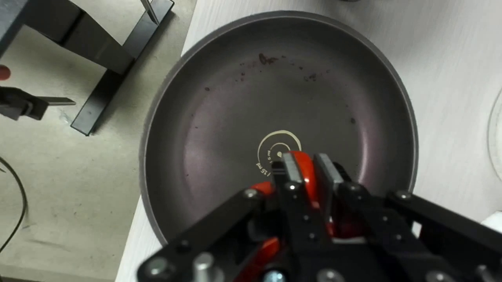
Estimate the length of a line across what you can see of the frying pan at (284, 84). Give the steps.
Actual size ≈ 28.8 cm
Edge pixels: (142, 143), (403, 87)
Apparent size = √((403 − 142)² + (143 − 87)²) = 267 px
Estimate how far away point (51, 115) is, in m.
1.092
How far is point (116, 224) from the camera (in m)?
1.173
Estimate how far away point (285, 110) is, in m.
0.355
